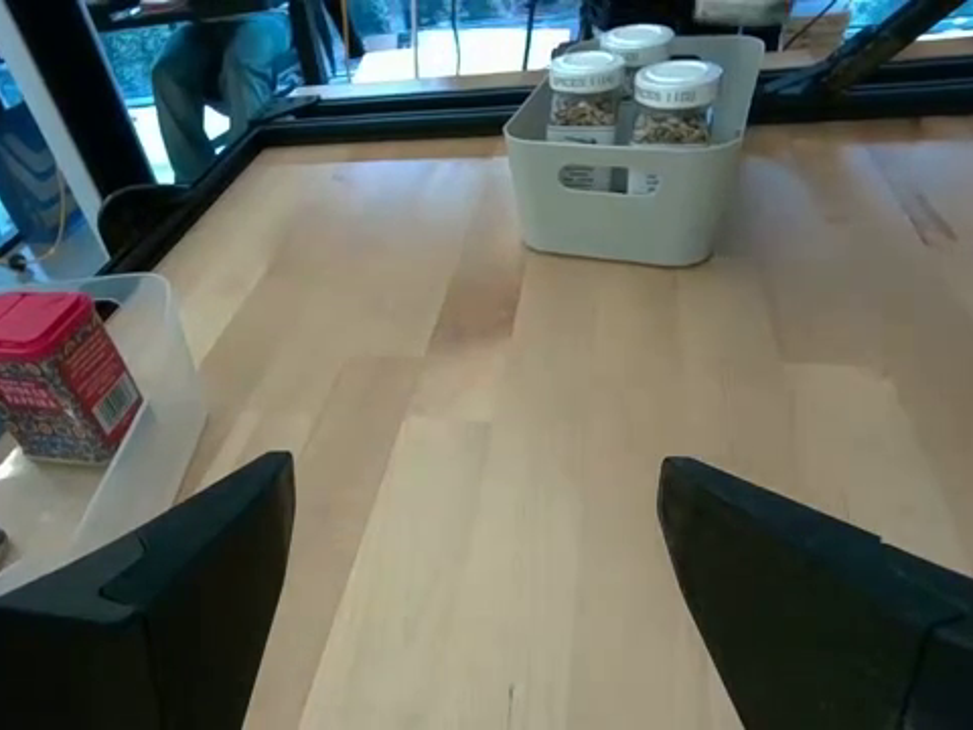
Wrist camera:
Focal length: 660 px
<question>Is rightward gripper motion going to take it toward the grey bin @ (601,224)?
1. No
2. Yes</question>
<answer>2</answer>
<question>Going by the picture alone, is the grey bin @ (601,224) up or down from the jar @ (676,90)? Choose one.
1. down
2. up</question>
<answer>1</answer>
<question>What lateral direction should the gripper take to approach the jar?
1. left
2. right</question>
<answer>2</answer>
<question>Is 10 cm of forward travel enough to carry the fingertips beyond the point where they line up with the jar?
1. Yes
2. No</question>
<answer>2</answer>
